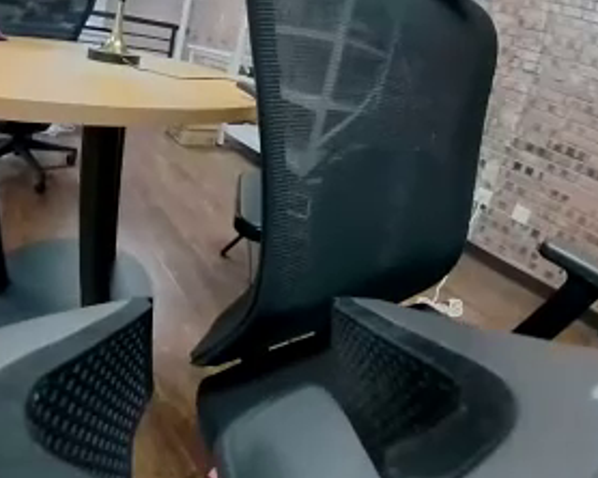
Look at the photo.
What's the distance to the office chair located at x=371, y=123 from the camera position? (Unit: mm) 369 mm
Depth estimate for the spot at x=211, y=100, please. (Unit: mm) 439 mm
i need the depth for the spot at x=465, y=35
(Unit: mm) 398 mm
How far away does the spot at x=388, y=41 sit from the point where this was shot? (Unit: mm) 350 mm
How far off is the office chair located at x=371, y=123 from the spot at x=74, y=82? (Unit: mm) 397 mm
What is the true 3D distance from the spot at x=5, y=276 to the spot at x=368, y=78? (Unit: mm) 1102 mm
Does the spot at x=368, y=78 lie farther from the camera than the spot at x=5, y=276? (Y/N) N
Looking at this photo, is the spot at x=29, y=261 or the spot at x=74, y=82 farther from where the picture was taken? The spot at x=29, y=261
